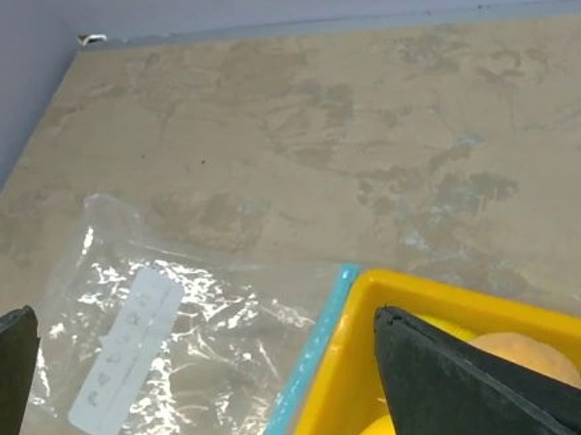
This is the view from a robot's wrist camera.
For this image, determine the depth of the white label strip. Use a full sentence. Answer: The white label strip is at a depth of 54.5 cm.
Sanity check: how long is the white label strip really? Use a full sentence. Answer: The object referred to as the white label strip is roughly 15.8 cm long.
